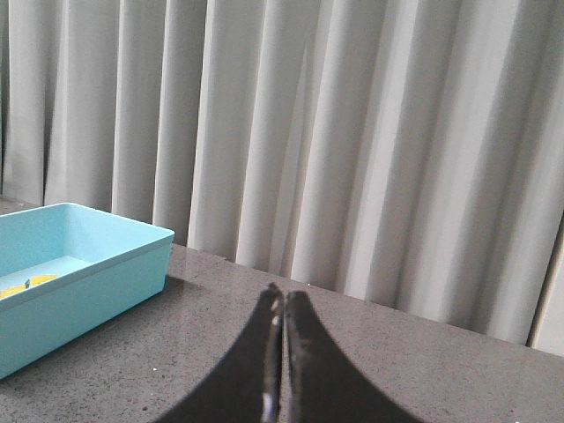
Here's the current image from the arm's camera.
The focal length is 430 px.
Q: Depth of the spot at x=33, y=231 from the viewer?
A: about 726 mm
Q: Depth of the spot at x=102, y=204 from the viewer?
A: about 1026 mm
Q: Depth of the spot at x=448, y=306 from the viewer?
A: about 750 mm
